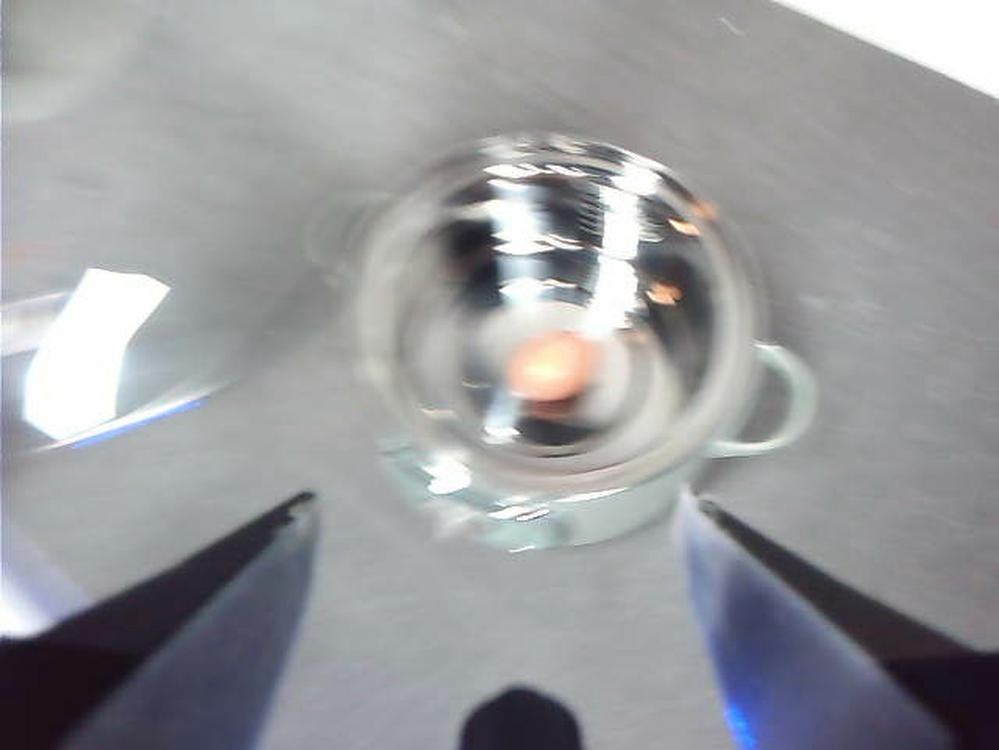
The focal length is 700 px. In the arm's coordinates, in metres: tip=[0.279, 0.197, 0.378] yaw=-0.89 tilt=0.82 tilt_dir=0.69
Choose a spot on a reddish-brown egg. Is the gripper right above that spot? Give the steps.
Reddish-brown egg: at (553, 366)
Where the gripper would land: (511, 655)
Error right in the picture ~ 0.026 m
Error up in the picture ~ 0.168 m
Picture right, in the arm's axes = (cos(yaw), sin(yaw)) = (cos(-0.89), sin(-0.89)) = (0.629, -0.777)
Picture up, in the arm's axes = (-sin(yaw), cos(yaw)) = (0.777, 0.629)
Move = error right * picture right + error up * picture up = 0.026 * (0.629, -0.777) + 0.168 * (0.777, 0.629) = (0.147, 0.085) m
Target = tip + move = (0.279, 0.197) + (0.147, 0.085) = (0.426, 0.282) m
Distance to move = sqrt(0.147**2 + 0.085**2) = 0.170 m
Lined up (within 0.02 m)? 0.170 >= 0.02, so no
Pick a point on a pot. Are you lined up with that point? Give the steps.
Pot: at (748, 280)
Where the gripper would land: (511, 655)
Error right in the picture ~ 0.135 m
Error up in the picture ~ 0.190 m
Picture right, in the arm's axes = (cos(yaw), sin(yaw)) = (cos(-0.89), sin(-0.89)) = (0.629, -0.777)
Picture up, in the arm's axes = (-sin(yaw), cos(yaw)) = (0.777, 0.629)
Move = error right * picture right + error up * picture up = 0.135 * (0.629, -0.777) + 0.190 * (0.777, 0.629) = (0.233, 0.015) m
Target = tip + move = (0.279, 0.197) + (0.233, 0.015) = (0.512, 0.212) m
Distance to move = sqrt(0.233**2 + 0.015**2) = 0.233 m
Lined up (within 0.02 m)? 0.233 >= 0.02, so no
